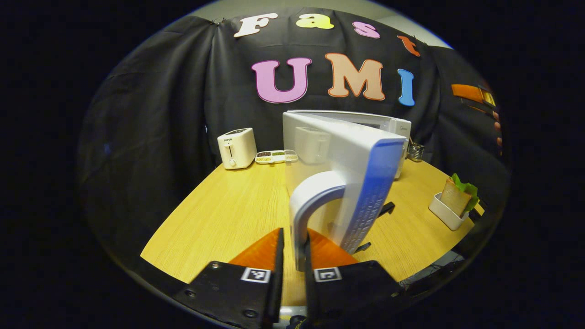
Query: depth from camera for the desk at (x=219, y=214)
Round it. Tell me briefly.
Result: The scene depth at the desk at (x=219, y=214) is 0.29 m.
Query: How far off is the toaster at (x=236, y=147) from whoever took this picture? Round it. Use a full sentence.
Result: Along the camera's viewing axis, the toaster at (x=236, y=147) is 0.51 m out.
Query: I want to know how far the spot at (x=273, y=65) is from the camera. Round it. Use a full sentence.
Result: The distance between the lens and the spot at (x=273, y=65) is 0.56 m.
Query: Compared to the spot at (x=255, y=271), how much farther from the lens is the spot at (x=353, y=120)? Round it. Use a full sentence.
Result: The extra depth of the spot at (x=353, y=120) over the spot at (x=255, y=271) is 0.28 m.
